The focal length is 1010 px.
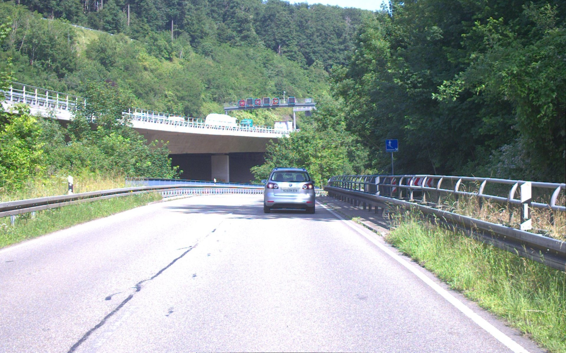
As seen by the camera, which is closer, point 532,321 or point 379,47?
point 532,321

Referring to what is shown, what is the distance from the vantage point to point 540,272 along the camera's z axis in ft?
35.2

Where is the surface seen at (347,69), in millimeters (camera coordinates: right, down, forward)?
(5068, -7864, 77218)

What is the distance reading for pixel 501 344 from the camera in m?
8.94

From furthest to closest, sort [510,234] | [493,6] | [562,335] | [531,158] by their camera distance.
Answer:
[493,6]
[531,158]
[510,234]
[562,335]

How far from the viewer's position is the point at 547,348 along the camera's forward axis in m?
8.49

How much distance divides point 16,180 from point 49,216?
9.31 m

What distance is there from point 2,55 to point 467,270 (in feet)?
78.9

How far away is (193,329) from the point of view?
30.8 feet

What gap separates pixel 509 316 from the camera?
1015 cm

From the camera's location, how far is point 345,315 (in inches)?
410

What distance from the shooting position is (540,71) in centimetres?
2160

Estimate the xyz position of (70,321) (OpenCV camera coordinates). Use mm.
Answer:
(-2076, 1458, 9971)

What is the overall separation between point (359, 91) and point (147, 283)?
62.9 metres

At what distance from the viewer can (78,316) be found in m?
10.2

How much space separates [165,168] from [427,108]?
35270mm

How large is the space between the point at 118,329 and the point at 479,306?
4.13 meters

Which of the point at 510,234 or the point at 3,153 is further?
the point at 3,153

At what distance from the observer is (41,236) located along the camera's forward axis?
21042 mm

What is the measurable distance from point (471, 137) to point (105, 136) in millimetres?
27660

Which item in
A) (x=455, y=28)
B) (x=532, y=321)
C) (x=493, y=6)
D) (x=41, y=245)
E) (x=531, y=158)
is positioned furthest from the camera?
(x=455, y=28)

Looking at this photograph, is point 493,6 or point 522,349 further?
point 493,6

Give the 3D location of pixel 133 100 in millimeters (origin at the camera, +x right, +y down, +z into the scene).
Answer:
(-8504, -4123, 58006)
